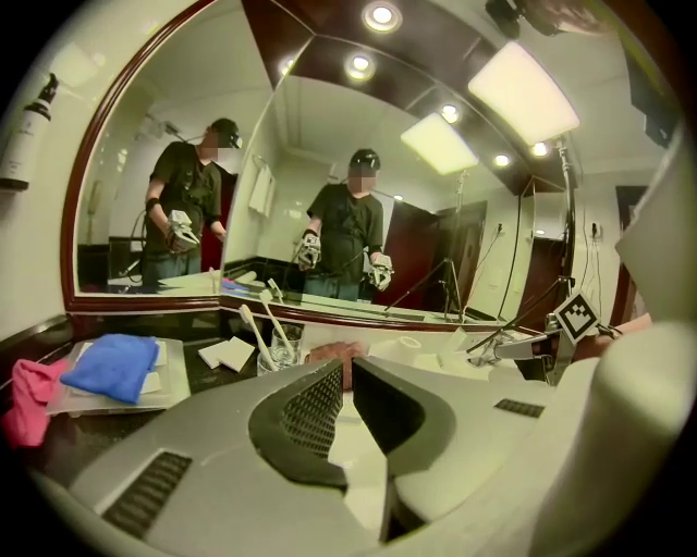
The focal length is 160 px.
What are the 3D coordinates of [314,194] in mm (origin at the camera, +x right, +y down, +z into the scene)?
(-338, -927, 1730)

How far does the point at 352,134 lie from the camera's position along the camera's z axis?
1.215m

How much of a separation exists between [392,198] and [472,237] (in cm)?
106.2

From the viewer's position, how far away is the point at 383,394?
0.229 ft

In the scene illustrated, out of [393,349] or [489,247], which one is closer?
[393,349]

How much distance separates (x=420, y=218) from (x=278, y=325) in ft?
7.148

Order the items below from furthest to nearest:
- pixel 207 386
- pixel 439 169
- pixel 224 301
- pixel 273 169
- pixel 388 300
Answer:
pixel 388 300
pixel 273 169
pixel 439 169
pixel 224 301
pixel 207 386

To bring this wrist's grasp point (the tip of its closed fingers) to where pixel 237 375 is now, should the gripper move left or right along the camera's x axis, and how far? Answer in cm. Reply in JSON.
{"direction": "left", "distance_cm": 23.8}

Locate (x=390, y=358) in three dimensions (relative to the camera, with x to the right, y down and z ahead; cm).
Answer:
(13.0, 23.4, 42.4)

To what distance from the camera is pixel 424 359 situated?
1.718 ft

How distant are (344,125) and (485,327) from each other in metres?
1.751

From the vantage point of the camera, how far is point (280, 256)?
1759 mm

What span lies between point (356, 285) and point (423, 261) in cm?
138.7

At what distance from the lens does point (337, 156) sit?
1.605 metres

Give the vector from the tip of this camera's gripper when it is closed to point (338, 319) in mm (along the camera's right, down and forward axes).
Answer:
(-25, 68, 338)

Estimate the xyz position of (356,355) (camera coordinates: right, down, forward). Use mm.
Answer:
(33, 210, 406)

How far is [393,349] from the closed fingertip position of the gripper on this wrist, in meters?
0.376

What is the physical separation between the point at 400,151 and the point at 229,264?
5.712ft

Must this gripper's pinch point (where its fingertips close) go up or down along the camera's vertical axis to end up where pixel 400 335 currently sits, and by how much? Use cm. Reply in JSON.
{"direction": "down", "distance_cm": 14.3}

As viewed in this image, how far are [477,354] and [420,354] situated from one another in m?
0.354

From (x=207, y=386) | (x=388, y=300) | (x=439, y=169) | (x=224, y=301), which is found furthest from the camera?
(x=388, y=300)

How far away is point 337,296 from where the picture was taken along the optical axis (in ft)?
3.611

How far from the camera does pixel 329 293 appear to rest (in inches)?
42.94

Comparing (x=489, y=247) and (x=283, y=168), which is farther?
(x=283, y=168)

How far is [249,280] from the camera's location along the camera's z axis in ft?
4.467

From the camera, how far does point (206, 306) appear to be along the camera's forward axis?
0.337 metres
